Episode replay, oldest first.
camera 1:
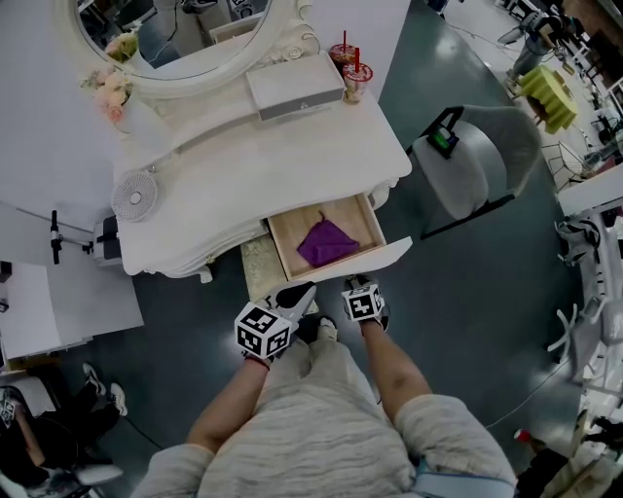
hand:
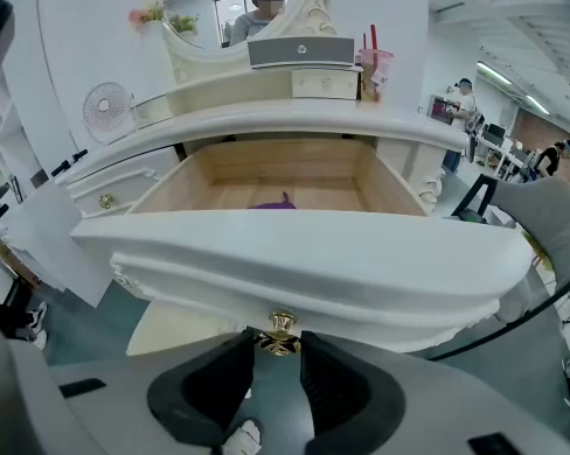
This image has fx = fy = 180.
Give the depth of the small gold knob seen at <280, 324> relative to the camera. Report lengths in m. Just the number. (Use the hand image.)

0.103

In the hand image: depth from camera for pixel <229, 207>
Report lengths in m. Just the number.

0.297

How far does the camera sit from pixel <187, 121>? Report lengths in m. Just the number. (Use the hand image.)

0.239

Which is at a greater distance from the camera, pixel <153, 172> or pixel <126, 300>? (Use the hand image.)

pixel <126, 300>

